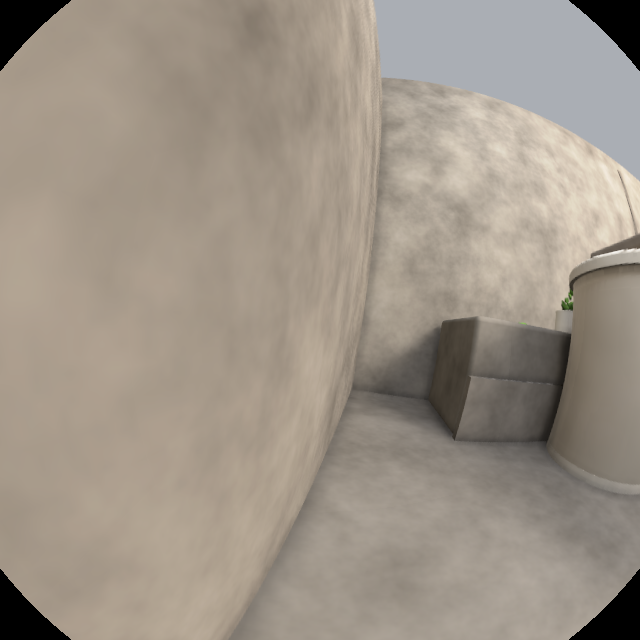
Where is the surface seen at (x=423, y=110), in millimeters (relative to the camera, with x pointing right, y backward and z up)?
(733, -1166, 1484)

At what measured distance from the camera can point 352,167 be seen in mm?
336

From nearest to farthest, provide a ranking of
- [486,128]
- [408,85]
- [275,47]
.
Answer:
[275,47], [486,128], [408,85]

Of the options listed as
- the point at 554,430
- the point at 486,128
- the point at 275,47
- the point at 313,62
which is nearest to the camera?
the point at 275,47

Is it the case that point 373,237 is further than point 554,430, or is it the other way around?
point 373,237

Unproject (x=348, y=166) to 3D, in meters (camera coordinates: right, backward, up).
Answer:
(0.041, -0.302, 0.221)

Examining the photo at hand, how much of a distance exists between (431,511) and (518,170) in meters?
1.88

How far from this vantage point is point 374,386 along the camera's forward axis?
120.0 cm

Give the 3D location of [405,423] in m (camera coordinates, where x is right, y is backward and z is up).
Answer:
(0.312, -0.800, -0.378)

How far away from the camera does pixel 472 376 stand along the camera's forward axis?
66.6 cm

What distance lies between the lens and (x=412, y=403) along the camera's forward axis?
41.78 inches

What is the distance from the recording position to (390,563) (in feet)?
0.69

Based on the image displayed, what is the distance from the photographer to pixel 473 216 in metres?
1.10

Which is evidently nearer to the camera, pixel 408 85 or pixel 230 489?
pixel 230 489

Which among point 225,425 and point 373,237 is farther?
point 373,237

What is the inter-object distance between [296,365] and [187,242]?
0.15 meters

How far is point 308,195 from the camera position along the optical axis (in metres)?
0.17

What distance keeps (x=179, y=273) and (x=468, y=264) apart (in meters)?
1.37

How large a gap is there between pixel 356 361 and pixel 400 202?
0.90m

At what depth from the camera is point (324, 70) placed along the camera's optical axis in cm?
13.7

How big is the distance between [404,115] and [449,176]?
0.59 m

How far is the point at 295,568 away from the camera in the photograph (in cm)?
19.9

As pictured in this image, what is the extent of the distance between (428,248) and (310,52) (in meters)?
1.22
